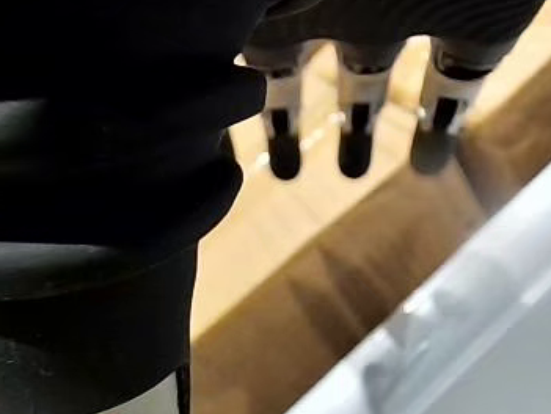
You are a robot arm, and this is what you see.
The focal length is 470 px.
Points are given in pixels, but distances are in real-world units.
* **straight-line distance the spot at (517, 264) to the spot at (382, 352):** 71 mm.
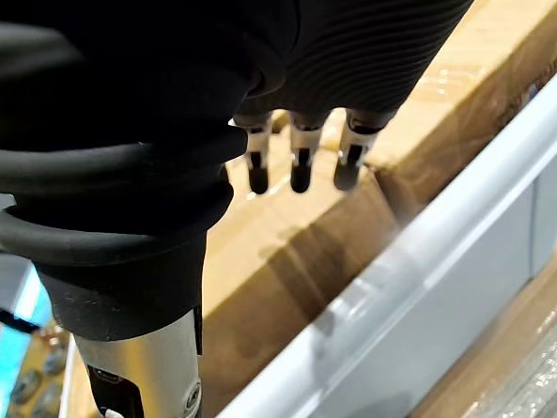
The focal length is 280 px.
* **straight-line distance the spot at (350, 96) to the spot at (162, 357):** 92 mm.
